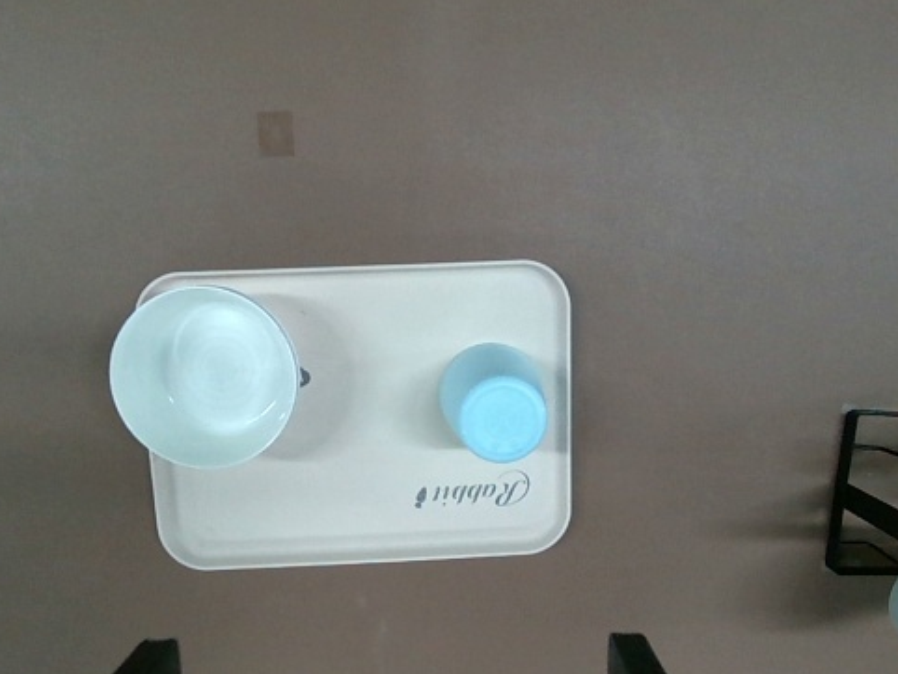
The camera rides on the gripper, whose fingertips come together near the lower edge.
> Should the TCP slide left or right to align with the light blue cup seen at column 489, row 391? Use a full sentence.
In this image, the light blue cup seen at column 489, row 391 sits on the gripper's right.
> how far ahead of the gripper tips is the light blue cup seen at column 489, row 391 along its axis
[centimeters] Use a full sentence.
The fingertips would draw level with the light blue cup seen at column 489, row 391 after a forward move of 28.0 centimeters.
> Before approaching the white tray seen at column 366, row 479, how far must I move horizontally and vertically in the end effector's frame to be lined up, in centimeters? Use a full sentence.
To line the gripper up with the white tray seen at column 366, row 479 in its own frame, it should move 4.8 centimeters to the left and 4.6 centimeters down.
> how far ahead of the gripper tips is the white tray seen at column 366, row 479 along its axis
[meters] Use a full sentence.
The white tray seen at column 366, row 479 lies ahead of the gripper tips, along the gripper axis, by 0.369 meters.
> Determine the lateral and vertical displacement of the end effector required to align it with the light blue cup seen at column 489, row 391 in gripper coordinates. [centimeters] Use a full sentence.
The sideways and vertical offset from the gripper's axis to the light blue cup seen at column 489, row 391 is 3.7 centimeters to the right and 2.9 centimeters up.
